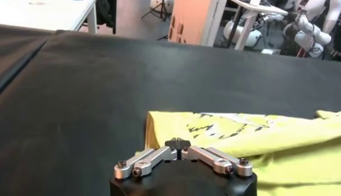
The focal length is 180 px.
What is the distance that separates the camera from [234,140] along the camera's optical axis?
0.867 ft

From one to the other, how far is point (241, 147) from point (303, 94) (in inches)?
13.37

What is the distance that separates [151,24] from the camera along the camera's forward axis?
2962 millimetres

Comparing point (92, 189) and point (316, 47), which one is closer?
point (92, 189)

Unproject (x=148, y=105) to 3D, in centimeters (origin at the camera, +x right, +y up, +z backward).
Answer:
(-4.0, -1.4, -33.9)

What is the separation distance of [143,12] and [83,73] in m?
3.38

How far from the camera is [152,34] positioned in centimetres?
266.4

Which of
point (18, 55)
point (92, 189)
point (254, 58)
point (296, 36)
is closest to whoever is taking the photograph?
point (92, 189)

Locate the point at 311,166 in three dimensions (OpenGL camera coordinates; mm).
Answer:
(214, -104, -276)

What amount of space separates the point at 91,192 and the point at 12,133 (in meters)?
0.14

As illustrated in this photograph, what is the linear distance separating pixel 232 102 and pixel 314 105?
0.741 feet

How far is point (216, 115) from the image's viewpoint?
319mm

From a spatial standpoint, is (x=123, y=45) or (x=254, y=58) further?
(x=254, y=58)

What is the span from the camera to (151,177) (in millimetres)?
152

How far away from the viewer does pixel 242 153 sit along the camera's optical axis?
0.846 ft

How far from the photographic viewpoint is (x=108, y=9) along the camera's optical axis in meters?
1.68

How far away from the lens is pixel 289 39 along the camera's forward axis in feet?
6.67
